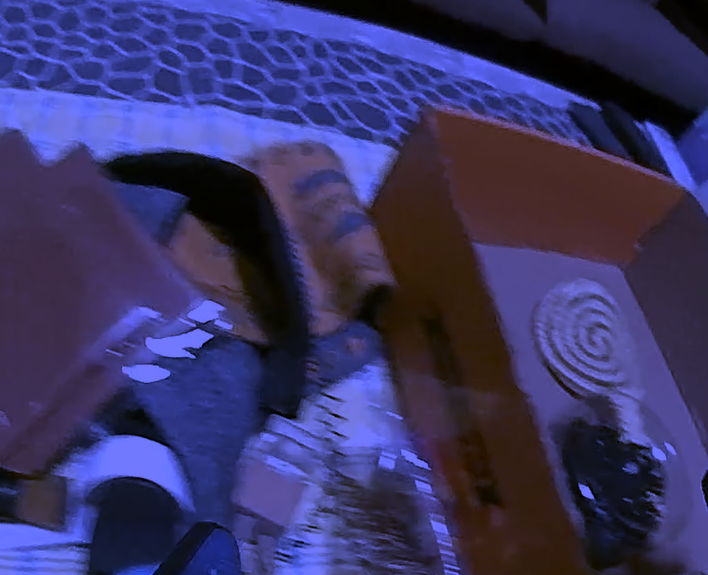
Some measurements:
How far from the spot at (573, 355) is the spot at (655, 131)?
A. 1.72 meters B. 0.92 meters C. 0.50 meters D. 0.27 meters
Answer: C
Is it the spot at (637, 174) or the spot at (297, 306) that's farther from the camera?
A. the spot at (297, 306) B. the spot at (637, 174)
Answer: B
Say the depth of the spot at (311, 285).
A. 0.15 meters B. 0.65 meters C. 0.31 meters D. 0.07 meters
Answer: C
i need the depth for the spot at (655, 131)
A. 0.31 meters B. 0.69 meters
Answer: B
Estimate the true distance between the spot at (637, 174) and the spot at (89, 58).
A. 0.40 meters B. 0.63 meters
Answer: A
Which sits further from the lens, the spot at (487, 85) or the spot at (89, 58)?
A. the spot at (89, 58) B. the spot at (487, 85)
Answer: B
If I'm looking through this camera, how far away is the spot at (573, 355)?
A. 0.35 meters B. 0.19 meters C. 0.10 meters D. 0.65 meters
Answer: A
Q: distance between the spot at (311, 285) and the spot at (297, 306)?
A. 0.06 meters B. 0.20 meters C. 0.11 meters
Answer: A
